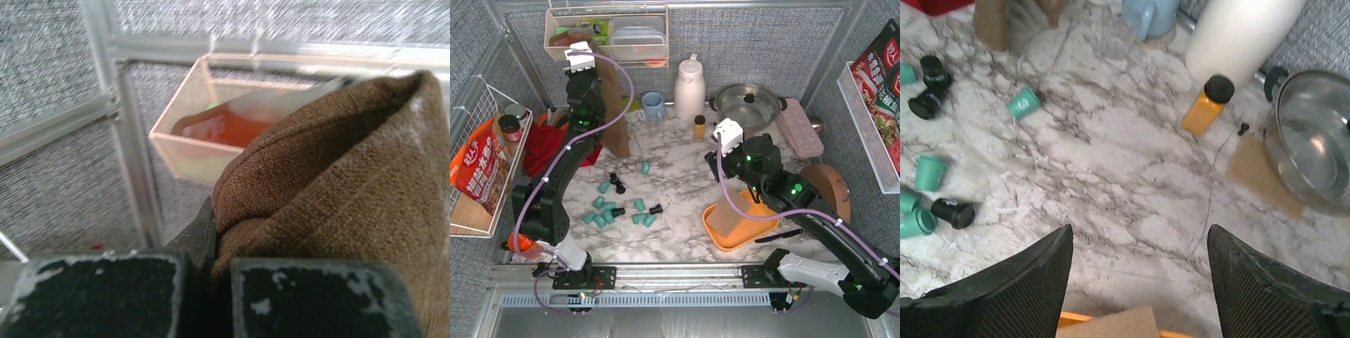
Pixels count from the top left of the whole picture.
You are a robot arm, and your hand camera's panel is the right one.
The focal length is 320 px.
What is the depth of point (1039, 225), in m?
0.440
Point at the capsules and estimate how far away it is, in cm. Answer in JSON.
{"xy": [930, 172], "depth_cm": 40.1}
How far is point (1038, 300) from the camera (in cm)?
10.1
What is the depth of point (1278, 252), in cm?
51.4
